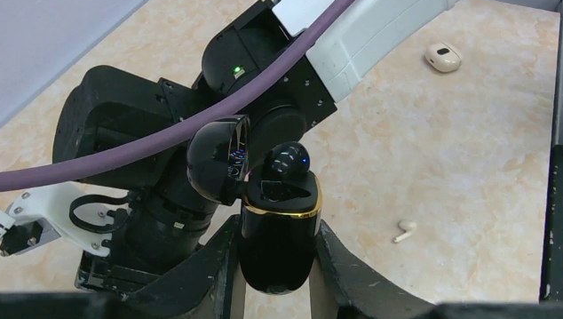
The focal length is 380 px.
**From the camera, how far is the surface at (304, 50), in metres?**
Approximately 0.209 m.

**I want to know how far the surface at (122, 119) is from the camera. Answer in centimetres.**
Close to 20.9 cm.

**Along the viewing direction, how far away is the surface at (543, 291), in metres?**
I'd estimate 0.382 m.

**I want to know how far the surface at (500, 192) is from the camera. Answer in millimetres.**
The camera is 455 mm from the surface at (500, 192).

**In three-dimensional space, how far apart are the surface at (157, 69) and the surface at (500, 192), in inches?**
I'd say 20.3 in.

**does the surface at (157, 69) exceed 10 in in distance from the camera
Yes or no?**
yes

